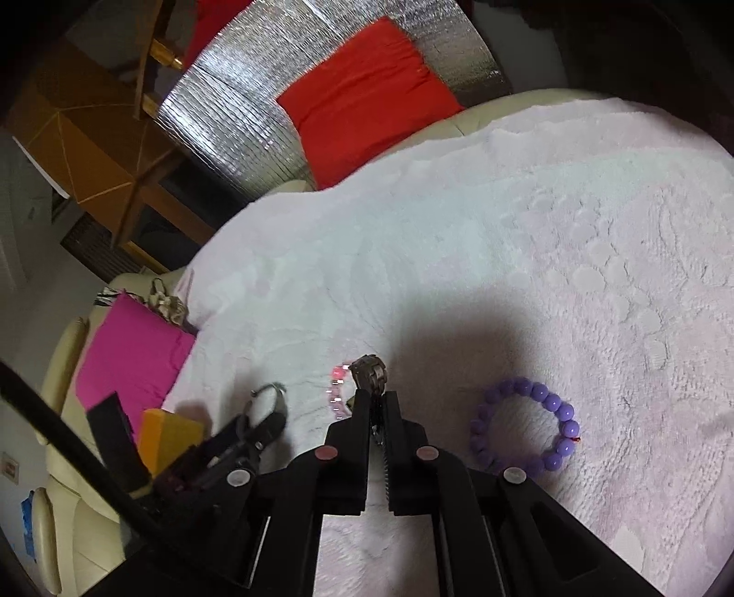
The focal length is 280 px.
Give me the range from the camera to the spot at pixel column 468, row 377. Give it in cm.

15.6 centimeters

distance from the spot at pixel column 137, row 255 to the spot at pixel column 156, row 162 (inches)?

16.9 inches

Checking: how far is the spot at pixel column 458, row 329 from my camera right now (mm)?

175 millimeters

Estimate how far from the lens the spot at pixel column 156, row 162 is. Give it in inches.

25.6 inches

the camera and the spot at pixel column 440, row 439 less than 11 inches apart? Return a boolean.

true

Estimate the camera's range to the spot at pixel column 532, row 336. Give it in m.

0.144 meters

